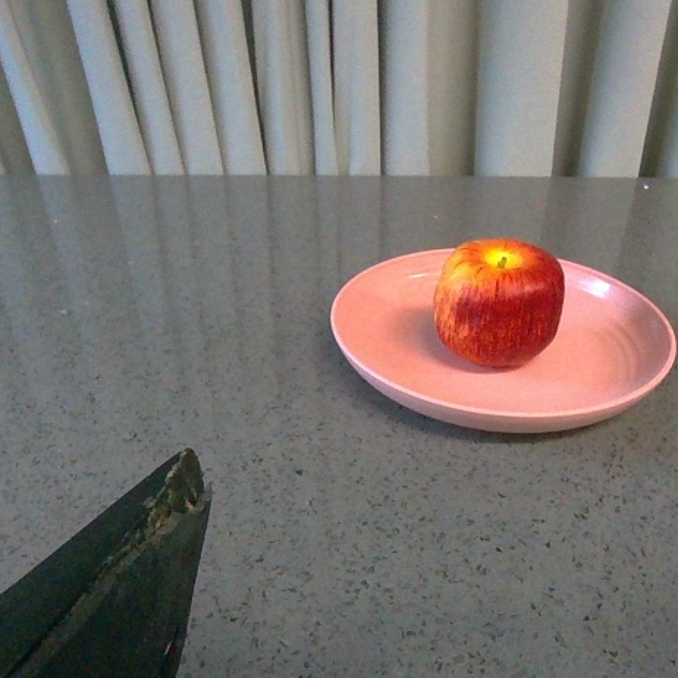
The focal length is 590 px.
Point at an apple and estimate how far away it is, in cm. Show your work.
Pixel: (501, 285)
Opposite edges: (435, 286), (559, 317)
Size in the image = √((559 − 435)² + (317 − 286)²) = 128 px
True size ≈ 6.7 cm
Depth = focal length × true size / size in the image = 590 × 6.7 / 128 = 30.9 cm
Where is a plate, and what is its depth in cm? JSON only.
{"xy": [609, 355], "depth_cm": 34.1}
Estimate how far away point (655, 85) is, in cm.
67.5
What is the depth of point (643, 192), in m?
0.67
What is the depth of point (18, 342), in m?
0.37
